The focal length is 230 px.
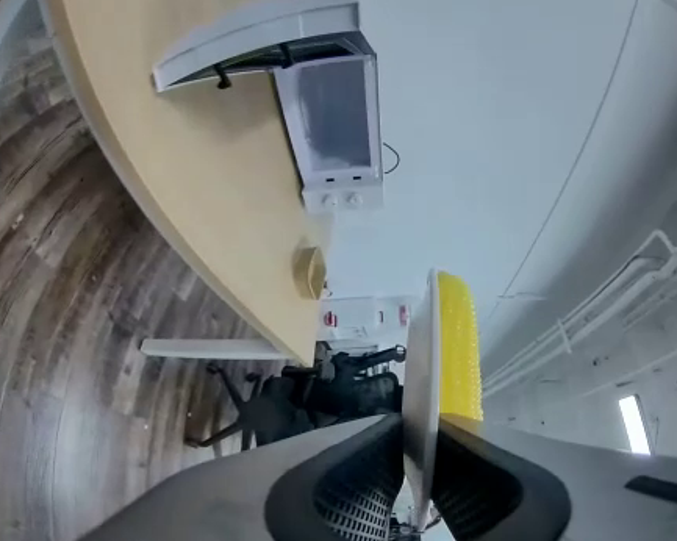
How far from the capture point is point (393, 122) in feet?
3.093

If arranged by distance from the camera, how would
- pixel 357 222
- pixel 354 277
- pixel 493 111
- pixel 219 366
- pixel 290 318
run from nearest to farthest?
1. pixel 290 318
2. pixel 493 111
3. pixel 219 366
4. pixel 357 222
5. pixel 354 277

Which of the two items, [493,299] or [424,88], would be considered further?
[493,299]

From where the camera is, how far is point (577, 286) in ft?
5.084

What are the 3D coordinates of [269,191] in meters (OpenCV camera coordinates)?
(-0.151, -0.169, 0.517)

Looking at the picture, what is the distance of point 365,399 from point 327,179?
1.086 metres

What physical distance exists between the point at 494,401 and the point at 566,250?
3528 millimetres

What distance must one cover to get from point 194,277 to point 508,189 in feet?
5.529

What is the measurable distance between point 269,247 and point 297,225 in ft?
0.583

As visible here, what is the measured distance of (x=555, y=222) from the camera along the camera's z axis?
1.116 metres

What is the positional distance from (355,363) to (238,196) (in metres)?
1.978

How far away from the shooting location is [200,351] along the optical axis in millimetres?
717

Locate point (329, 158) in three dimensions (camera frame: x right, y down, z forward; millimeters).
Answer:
(-36, -315, 660)

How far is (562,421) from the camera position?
1.984 metres

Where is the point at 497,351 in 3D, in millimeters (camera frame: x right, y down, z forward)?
(2429, 1243, 2953)

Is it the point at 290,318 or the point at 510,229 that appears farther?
the point at 510,229

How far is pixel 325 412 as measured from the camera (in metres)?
1.089

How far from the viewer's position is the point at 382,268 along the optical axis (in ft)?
5.613

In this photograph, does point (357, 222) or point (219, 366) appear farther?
point (357, 222)

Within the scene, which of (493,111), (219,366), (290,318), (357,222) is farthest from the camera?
(357,222)

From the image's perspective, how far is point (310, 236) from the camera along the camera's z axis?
2.510 ft

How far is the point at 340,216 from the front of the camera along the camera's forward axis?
4.586 ft

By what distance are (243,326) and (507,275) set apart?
1.980 metres
